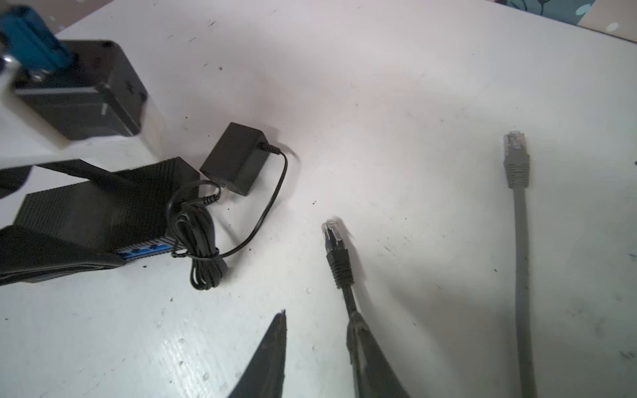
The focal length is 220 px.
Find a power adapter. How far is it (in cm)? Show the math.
Position in the image: (237, 160)
Endpoints: (217, 143), (260, 171)
Span in the image = √((260 - 217)² + (171 - 143)²) = 51 px
Real span ≈ 4.1 cm
Depth = focal length · real span / span in the image = 220 · 4.1 / 51 = 17.7 cm
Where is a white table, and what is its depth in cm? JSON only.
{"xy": [413, 86], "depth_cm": 21.7}
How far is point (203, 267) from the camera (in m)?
0.144
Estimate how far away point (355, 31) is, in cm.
26.4
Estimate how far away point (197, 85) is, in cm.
26.4
